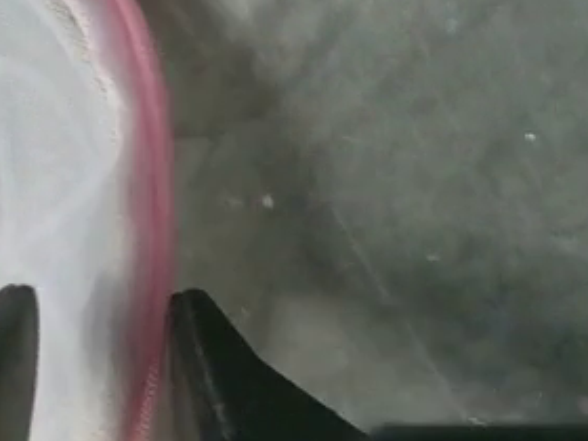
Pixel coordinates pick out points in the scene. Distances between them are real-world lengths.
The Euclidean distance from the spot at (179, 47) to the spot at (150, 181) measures 0.9 inches.
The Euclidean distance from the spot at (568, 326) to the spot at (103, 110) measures 3.1 inches.
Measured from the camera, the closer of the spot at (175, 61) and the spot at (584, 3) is the spot at (584, 3).
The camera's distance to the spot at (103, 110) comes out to 5.9 inches.
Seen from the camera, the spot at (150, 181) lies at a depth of 6.0 inches.
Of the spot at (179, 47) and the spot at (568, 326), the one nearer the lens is the spot at (568, 326).
